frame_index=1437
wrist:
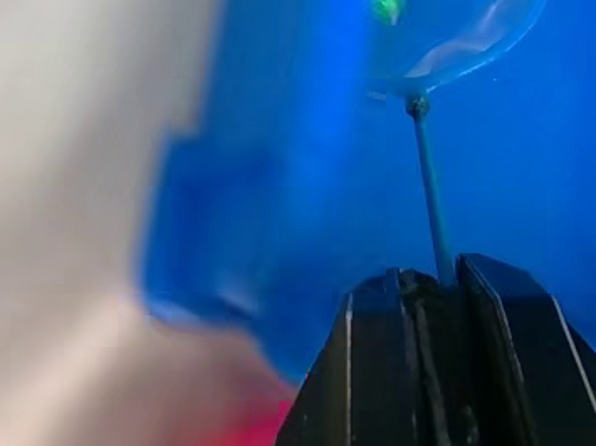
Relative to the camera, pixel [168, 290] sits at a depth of 5.7 inches.
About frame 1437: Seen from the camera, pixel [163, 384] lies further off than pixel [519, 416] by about 3.7 inches.
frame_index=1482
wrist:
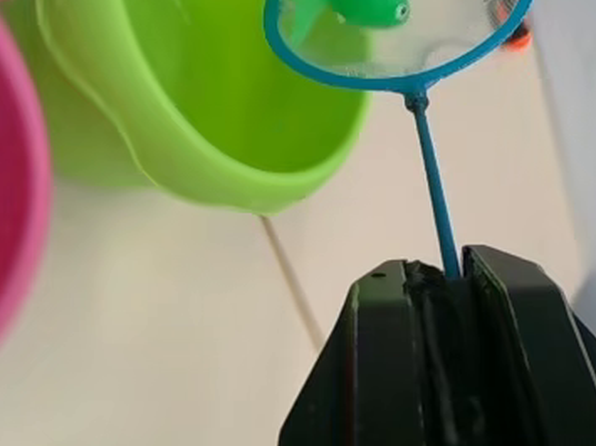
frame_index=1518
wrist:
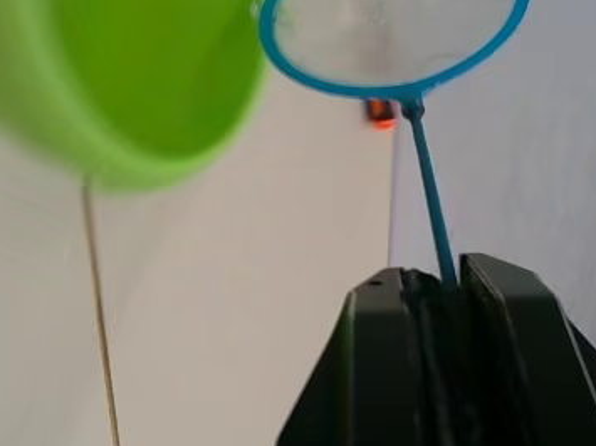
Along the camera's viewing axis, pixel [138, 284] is 11.7 inches out.
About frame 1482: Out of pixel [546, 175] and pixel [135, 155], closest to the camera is pixel [135, 155].
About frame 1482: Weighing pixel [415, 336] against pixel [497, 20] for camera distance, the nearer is pixel [415, 336].
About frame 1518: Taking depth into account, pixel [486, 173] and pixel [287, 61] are 18.7 inches apart.
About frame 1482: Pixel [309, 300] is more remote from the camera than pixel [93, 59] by 6.6 inches.
